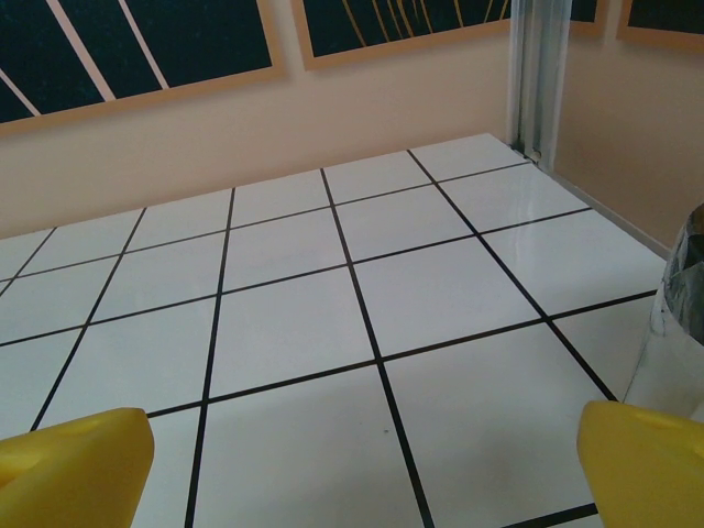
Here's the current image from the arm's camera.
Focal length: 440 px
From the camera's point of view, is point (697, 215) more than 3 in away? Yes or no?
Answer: yes
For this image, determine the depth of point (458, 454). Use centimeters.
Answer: 19.3 cm
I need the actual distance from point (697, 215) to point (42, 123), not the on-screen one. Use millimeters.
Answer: 523 mm
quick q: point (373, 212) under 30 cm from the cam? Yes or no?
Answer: no
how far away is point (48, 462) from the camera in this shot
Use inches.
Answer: 2.6 in
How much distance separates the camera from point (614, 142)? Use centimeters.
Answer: 39.3 cm
